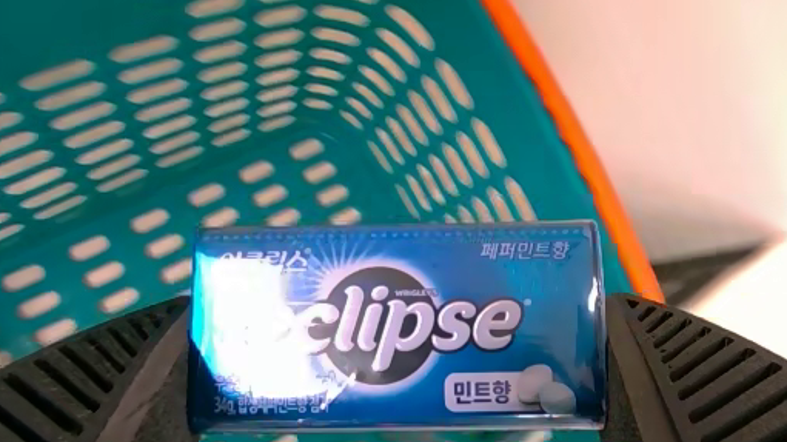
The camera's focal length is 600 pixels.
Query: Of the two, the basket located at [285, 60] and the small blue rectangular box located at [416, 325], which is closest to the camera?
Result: the small blue rectangular box
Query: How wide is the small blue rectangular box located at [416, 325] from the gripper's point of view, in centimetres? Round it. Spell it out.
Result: three centimetres
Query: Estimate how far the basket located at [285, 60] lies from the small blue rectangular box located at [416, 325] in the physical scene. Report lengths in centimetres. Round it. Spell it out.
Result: twenty-five centimetres
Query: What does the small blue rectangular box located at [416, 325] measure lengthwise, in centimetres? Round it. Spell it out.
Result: seven centimetres
